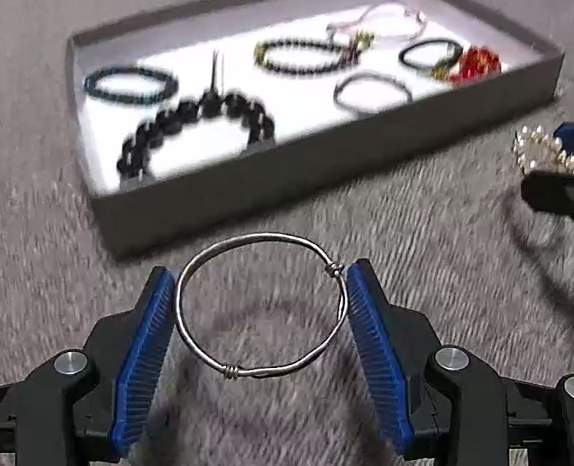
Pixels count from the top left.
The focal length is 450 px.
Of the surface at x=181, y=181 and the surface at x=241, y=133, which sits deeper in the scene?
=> surface at x=241, y=133
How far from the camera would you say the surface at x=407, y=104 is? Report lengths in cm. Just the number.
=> 19.1
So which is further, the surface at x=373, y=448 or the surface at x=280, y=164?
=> surface at x=280, y=164
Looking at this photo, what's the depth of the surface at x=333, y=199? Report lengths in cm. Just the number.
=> 19.5
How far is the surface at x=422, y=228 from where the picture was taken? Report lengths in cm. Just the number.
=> 18.4
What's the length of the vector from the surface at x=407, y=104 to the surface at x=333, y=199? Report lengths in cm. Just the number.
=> 5.5
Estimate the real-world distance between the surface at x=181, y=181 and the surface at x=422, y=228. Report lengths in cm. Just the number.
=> 10.1
